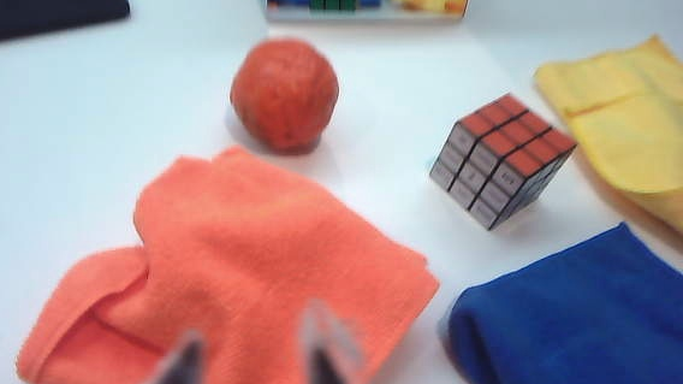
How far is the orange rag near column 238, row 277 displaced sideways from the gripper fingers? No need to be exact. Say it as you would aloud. twenty-five millimetres to the left
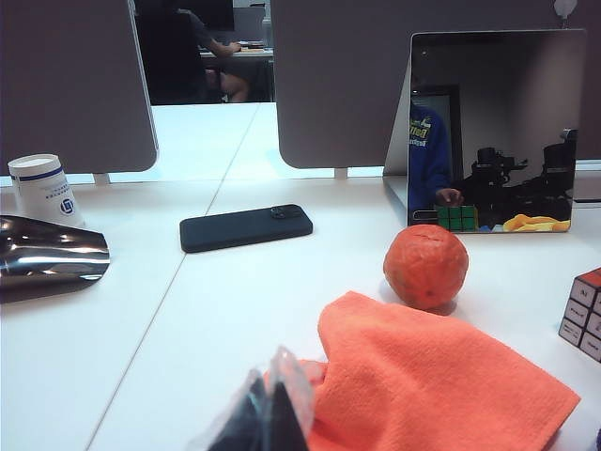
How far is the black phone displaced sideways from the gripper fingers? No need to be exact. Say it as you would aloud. seventy-two millimetres to the left
